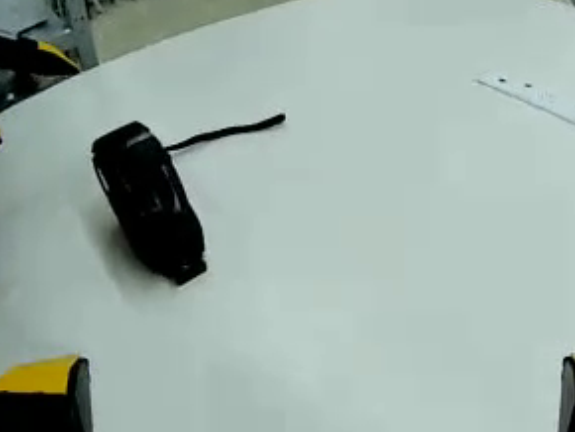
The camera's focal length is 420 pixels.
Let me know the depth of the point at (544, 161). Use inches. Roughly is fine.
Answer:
Approximately 13in.
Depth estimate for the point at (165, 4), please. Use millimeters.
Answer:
Around 3389mm.
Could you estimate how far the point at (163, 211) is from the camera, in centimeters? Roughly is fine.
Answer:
26cm.
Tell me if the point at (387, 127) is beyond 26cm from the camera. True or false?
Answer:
true
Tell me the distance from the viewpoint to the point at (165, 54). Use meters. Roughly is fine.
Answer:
About 0.57m from the camera.
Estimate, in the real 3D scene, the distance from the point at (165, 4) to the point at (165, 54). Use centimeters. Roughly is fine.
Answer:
About 342cm, straight-line.
